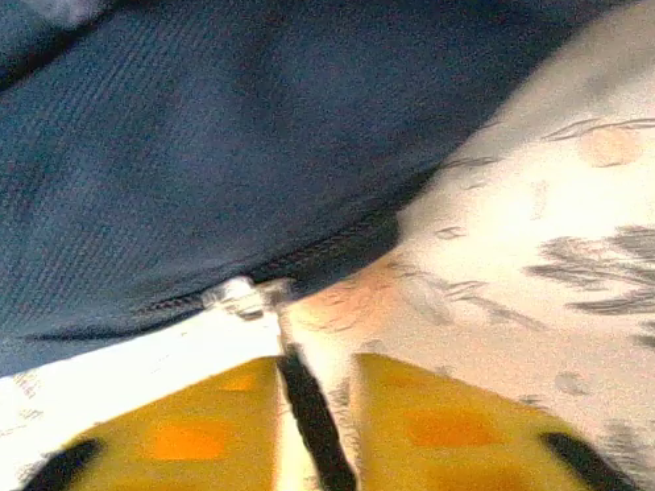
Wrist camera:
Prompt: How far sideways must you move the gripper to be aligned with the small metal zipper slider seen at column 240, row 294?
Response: 1.6 centimeters to the left.

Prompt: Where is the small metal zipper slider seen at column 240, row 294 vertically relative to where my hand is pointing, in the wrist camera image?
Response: 0.7 centimeters up.

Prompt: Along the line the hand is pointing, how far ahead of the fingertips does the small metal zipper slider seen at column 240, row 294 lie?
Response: 1.6 centimeters.

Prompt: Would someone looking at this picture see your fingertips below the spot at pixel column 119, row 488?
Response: No.

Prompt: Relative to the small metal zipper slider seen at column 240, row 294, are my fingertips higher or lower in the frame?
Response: Lower.

